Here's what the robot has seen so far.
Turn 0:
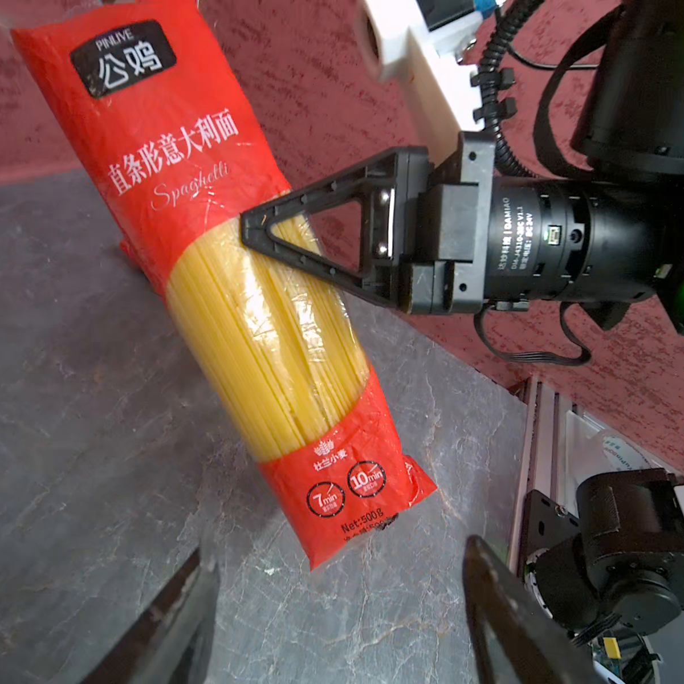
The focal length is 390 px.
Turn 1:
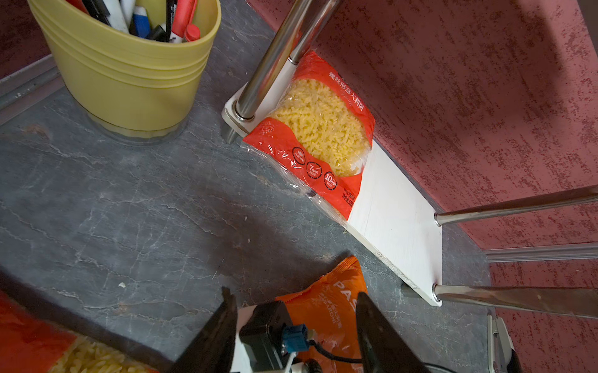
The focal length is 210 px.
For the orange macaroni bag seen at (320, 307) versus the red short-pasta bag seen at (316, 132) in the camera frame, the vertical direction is down.
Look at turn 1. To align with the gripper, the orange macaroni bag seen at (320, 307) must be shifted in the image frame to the left.
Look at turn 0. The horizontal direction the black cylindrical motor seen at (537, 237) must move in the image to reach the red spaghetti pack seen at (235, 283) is left.
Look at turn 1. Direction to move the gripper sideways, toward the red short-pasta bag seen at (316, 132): right.
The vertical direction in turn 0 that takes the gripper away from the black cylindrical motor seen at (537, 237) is down.
